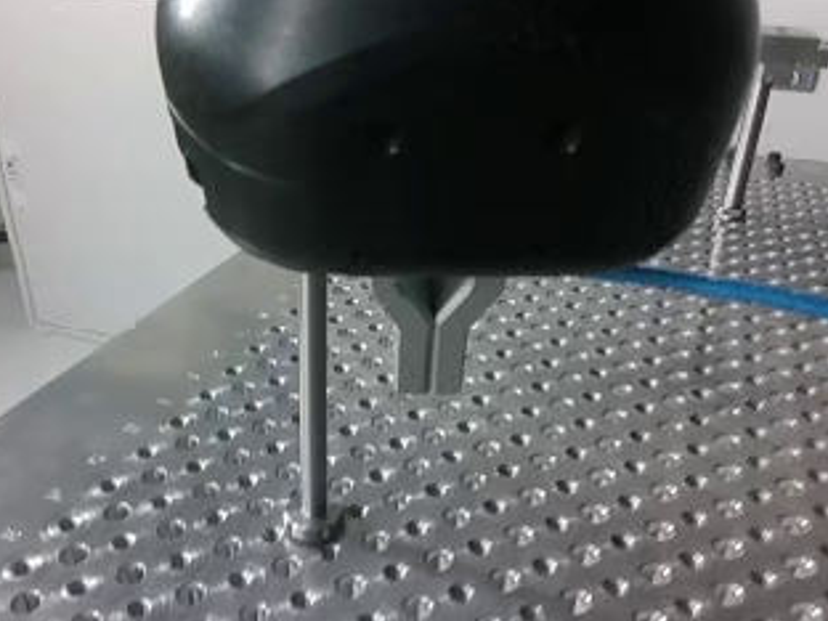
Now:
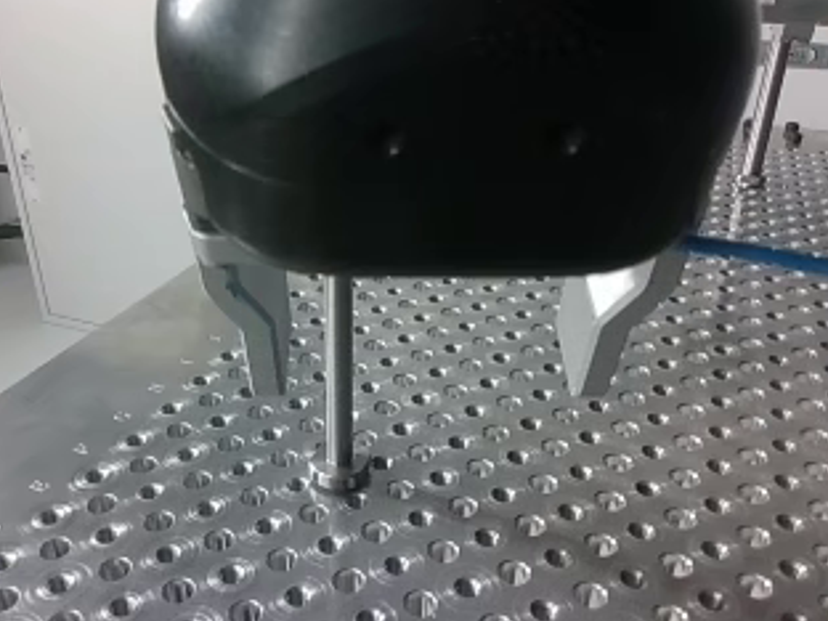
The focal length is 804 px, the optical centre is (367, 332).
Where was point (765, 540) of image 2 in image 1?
[738, 597]
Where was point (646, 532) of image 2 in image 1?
[620, 588]
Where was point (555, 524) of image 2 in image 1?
[530, 579]
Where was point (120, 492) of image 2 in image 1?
[93, 542]
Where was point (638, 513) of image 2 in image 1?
[612, 568]
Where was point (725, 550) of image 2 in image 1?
[699, 608]
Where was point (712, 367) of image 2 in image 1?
[689, 412]
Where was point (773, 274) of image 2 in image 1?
[752, 314]
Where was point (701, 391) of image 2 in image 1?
[678, 438]
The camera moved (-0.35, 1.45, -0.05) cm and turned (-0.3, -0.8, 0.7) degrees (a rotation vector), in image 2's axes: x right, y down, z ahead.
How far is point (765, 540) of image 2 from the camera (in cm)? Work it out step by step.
Match in image 1: (738, 597)
Lens distortion: small
Corrected for the turn = (738, 597) rotated by (0.3, 0.8, -0.7) degrees = (754, 589)
Shift in y = 589 - 540 = 49 px
Pixels from centre = 589 - 332 = 257 px
Depth = (focal length * move down - pixels from centre * move ahead) / shift = (804 * 1.45 - 257 * (-0.05)) / 49 = (1165.8 - (-12.85)) / 49 = 1178.65 / 49 = 24.1 cm
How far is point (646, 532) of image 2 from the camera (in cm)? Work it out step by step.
Match in image 1: (620, 588)
Lens distortion: small
Corrected for the turn = (620, 588) rotated by (0.3, 0.8, -0.7) degrees = (635, 581)
Shift in y = 581 - 532 = 49 px
Pixels from centre = 581 - 332 = 249 px
Depth = (focal length * move down - pixels from centre * move ahead) / shift = (804 * 1.45 - 249 * (-0.05)) / 49 = (1165.8 - (-12.45)) / 49 = 1178.25 / 49 = 24.0 cm
